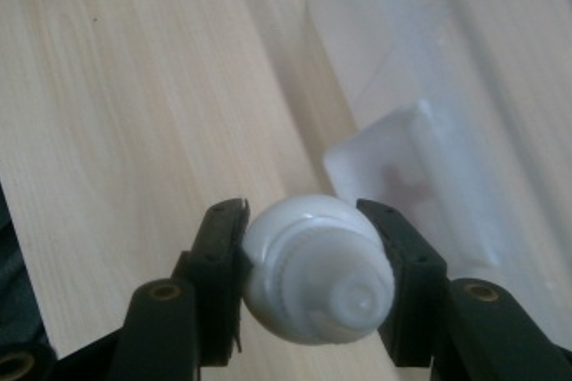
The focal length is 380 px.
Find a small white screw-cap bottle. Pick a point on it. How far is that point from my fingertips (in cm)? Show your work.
Where the fingertips would meet: at (293, 225), depth ≈ 11.2 cm
Small white screw-cap bottle: at (313, 270), depth ≈ 7.0 cm
Forward = object depth - fingertip depth = 7.0 - 11.2 = -4.2 cm
Right of the fingertips ≈ 0.0 cm
Down from the fingertips ≈ 0.6 cm
Total distance = sqrt(forward^2 + right^2 + down^2) = sqrt((-4.2)^2 + 0.0^2 + 0.6^2) = 4.2 cm
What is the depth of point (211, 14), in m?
0.23
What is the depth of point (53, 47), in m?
0.23
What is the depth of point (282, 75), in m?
0.23
